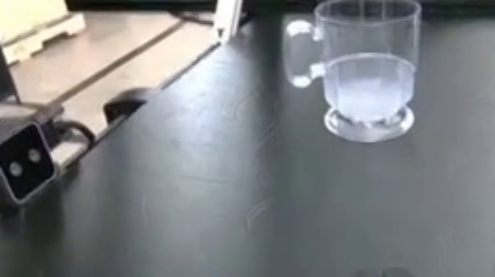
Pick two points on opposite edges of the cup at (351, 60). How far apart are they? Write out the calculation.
Physical size: about 10.5 cm
Edges: (349, 139), (353, 0)
Size in pixels = sqrt((353 - 349)^2 + (139 - 0)^2) = 139 px
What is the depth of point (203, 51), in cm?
61.5
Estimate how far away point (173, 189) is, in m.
0.392
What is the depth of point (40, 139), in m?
0.392
